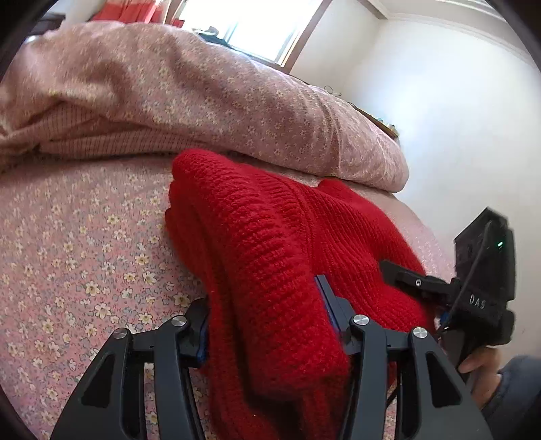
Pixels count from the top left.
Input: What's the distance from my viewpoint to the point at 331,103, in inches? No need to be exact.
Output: about 15 inches
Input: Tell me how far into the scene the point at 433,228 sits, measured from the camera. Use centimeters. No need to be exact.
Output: about 130 centimeters
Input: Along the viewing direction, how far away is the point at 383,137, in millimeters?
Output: about 632 millimeters
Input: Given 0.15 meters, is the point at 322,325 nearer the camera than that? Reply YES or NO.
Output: YES
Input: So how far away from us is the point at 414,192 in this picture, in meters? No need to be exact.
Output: about 1.47 meters
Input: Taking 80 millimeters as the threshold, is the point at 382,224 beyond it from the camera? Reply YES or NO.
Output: YES
